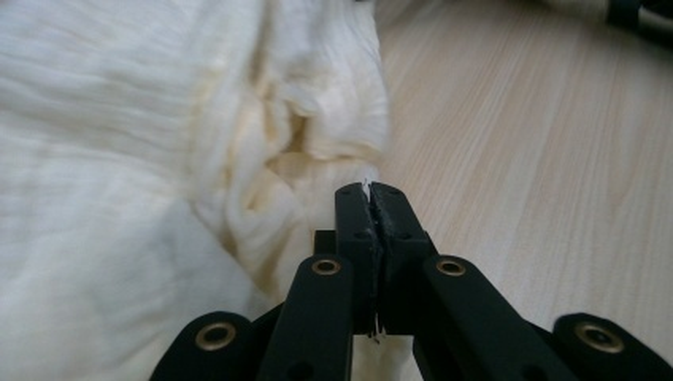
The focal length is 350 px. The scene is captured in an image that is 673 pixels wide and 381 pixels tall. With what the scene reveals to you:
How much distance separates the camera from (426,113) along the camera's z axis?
0.19 metres

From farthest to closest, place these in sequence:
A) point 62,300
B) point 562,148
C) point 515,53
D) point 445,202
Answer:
point 515,53 > point 562,148 > point 445,202 > point 62,300

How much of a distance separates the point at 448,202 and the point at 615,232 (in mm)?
80

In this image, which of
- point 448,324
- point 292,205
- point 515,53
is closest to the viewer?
point 448,324

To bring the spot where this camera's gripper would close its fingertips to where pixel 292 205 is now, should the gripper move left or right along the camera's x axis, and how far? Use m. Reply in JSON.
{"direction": "left", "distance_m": 0.027}

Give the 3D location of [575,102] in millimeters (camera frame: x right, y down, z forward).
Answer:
(141, -52, 201)

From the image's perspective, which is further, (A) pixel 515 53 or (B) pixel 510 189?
(A) pixel 515 53

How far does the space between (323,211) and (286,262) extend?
27mm

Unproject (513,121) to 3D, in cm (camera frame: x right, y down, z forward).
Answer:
(9.8, -3.8, 19.0)

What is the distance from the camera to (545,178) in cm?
17.2

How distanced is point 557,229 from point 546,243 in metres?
0.01

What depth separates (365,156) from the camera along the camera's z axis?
0.539 feet

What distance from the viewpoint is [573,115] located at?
7.72 inches

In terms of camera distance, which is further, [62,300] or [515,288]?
[515,288]

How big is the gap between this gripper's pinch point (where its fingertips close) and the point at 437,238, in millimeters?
53

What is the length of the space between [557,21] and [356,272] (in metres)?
0.26

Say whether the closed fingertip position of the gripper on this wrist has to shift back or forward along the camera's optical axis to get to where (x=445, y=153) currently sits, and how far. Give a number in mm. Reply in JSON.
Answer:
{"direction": "forward", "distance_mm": 62}

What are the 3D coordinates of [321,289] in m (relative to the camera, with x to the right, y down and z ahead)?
(-0.003, 0.019, 0.066)

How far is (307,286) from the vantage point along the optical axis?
0.218 ft

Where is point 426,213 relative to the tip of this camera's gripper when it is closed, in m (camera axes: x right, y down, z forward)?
(0.031, 0.003, 0.044)

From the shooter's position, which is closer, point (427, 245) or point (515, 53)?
point (427, 245)

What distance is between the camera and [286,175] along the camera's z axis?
155mm

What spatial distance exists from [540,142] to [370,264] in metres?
0.15

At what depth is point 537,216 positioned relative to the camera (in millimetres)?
161

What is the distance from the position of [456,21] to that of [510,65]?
0.161 feet

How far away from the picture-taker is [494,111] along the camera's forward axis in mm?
192

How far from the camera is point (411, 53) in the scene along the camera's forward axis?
211 mm
